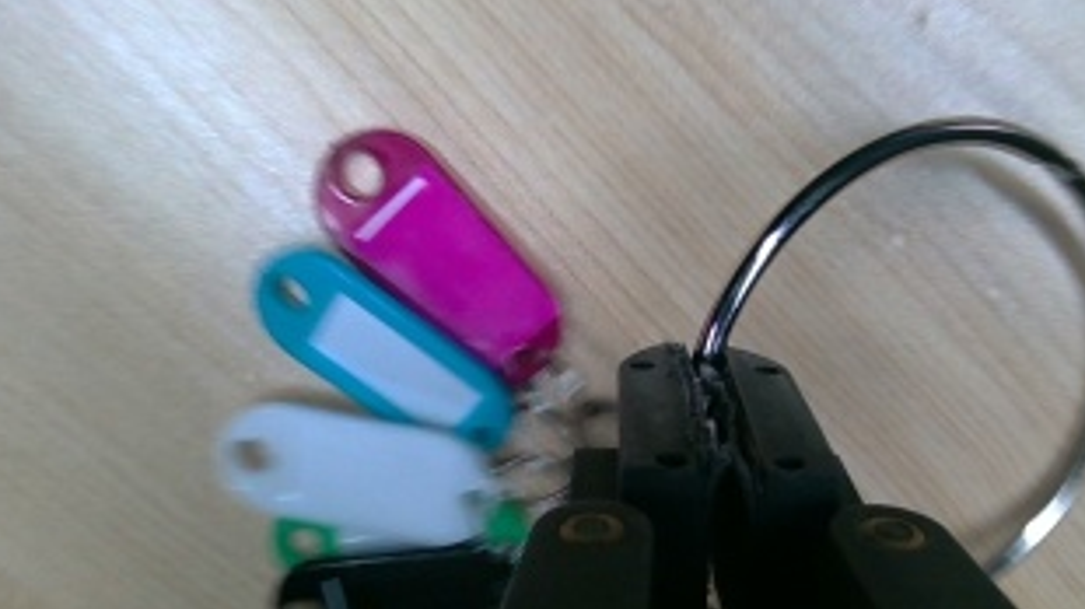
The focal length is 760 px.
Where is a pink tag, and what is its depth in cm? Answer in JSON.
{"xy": [407, 225], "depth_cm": 12.1}
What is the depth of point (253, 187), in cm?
12.2
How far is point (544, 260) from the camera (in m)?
0.13
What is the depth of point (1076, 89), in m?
0.12
